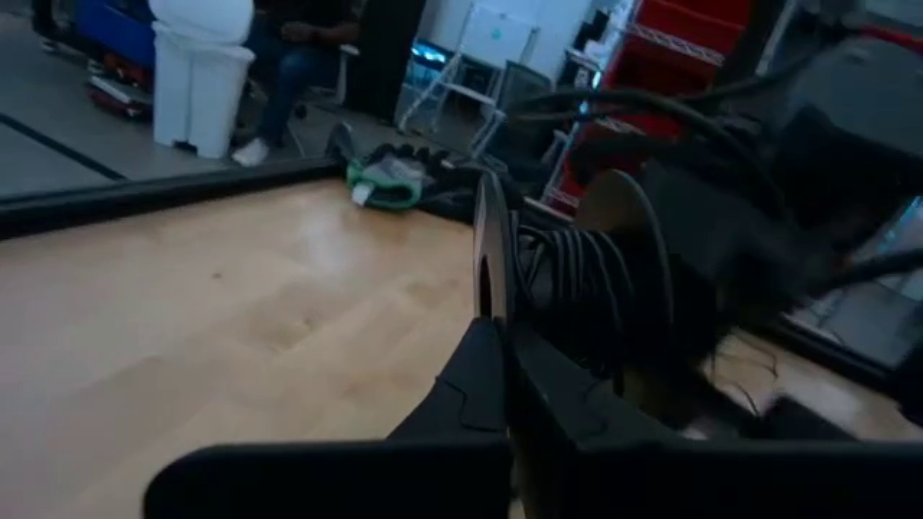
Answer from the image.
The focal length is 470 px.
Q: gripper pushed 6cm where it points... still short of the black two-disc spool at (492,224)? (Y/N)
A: N
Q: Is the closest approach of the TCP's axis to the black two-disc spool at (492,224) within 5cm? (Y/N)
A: Y
